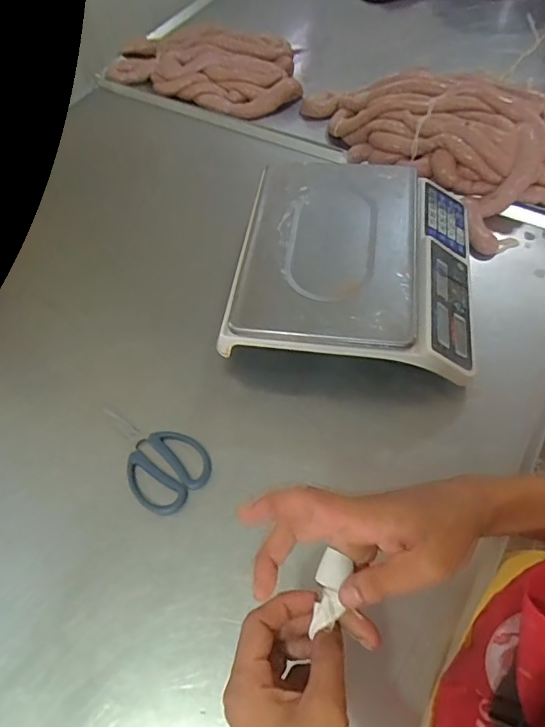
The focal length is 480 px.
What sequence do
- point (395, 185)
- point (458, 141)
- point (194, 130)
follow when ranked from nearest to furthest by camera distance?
1. point (395, 185)
2. point (458, 141)
3. point (194, 130)

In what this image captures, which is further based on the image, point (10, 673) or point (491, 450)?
point (491, 450)

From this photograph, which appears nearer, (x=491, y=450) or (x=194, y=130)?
(x=491, y=450)

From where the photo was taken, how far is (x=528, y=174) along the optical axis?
0.75m

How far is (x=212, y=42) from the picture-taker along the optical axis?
1.00m

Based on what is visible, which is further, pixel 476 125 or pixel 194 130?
pixel 194 130

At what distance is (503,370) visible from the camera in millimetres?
647

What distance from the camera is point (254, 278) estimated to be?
60.9 cm

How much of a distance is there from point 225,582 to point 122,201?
0.56 meters

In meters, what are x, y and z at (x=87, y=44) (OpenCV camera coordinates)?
(-0.499, -0.859, 1.294)

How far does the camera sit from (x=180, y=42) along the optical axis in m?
0.99

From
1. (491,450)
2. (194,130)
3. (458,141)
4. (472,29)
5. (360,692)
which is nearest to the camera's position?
(360,692)

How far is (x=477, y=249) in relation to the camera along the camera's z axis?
2.420ft

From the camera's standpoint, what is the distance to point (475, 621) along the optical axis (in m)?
0.46

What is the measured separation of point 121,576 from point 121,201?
523mm

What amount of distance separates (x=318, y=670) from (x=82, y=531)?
38.0 centimetres

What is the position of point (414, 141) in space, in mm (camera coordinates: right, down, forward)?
(235, -365, 792)

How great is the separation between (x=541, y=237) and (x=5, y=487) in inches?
34.33

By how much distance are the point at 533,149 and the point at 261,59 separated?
1.775ft

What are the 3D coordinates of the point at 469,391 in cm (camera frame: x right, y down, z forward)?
(26.2, 3.8, 63.9)

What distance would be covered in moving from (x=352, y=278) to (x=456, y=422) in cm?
23.0

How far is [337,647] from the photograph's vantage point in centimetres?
30.4

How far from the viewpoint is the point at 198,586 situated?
53.2 cm
